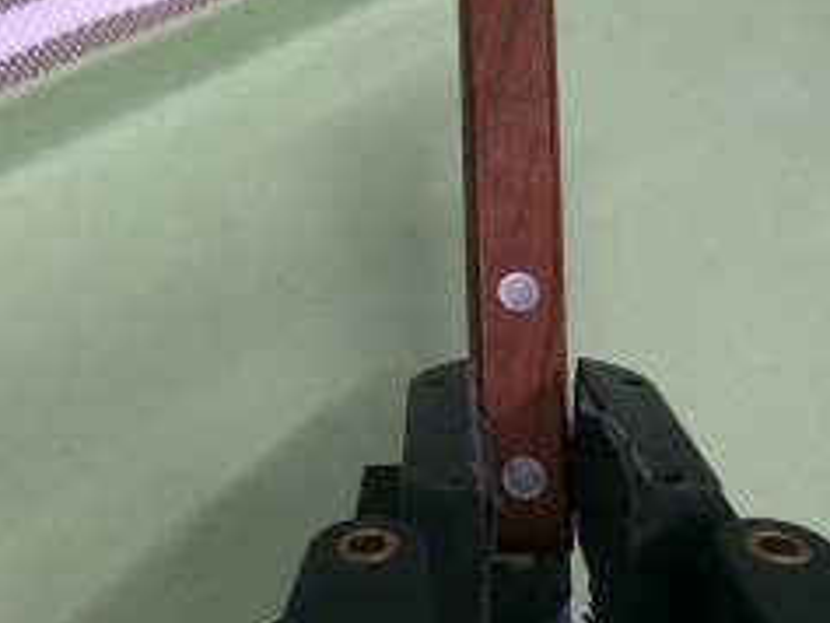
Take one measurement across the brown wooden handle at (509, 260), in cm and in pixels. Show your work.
Actual size ≈ 1.2 cm
Edges: (471, 262), (562, 259)
Size in the image = √((562 − 471)² + (262 − 259)²) = 91 px
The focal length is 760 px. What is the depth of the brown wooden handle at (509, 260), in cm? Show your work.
Depth = focal length × actual size / size in the image = 760 × 1.2 / 91 = 10.0 cm
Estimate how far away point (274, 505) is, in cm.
12.3
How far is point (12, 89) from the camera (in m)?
0.136
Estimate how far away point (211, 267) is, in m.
0.140
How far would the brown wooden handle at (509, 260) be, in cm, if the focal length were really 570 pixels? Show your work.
Depth = focal length × actual size / size in the image = 570 × 1.2 / 91 = 7.5 cm
